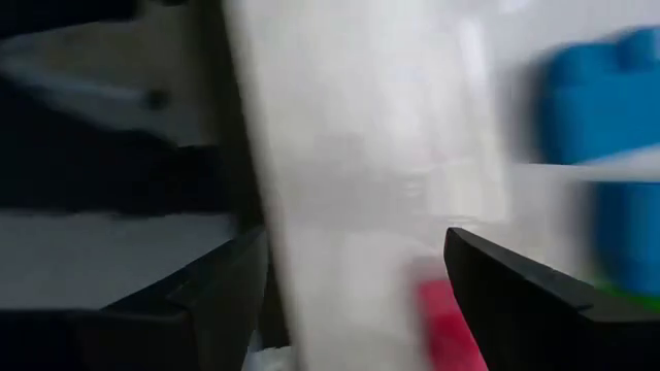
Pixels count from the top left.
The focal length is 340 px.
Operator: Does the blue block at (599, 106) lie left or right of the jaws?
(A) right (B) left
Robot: A
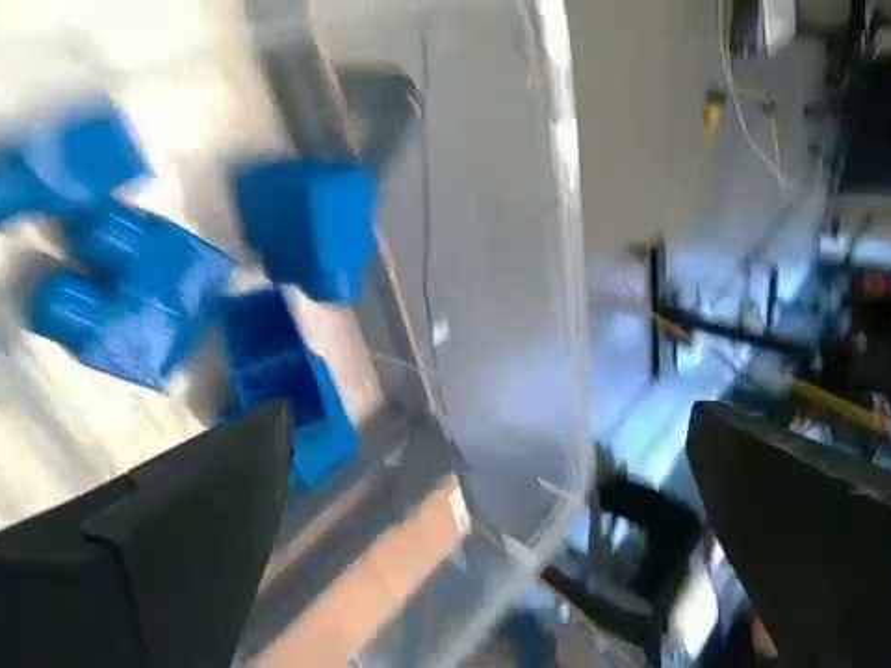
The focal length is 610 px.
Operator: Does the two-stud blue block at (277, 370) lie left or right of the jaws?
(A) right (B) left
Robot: B
